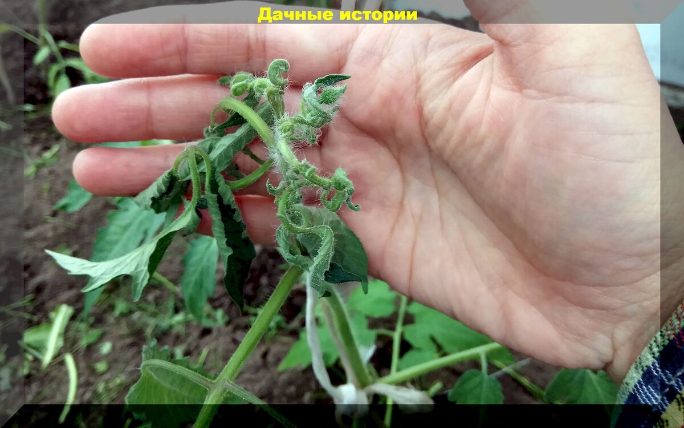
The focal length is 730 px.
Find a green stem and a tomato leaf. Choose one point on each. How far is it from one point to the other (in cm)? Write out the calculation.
Green stem: pixel (438, 364), depth ≈ 27.9 cm
Tomato leaf: pixel (129, 260), depth ≈ 23.2 cm
Difference in the image plane ≈ 11.3 cm
Depth difference = 27.9 − 23.2 = 4.7 cm
Straight-line distance = √(difference in the image plane² + depth difference²) = √(11.3² + 4.7²) = 12.2 cm
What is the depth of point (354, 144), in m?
0.268
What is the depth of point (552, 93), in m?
0.221
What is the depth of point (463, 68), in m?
0.242
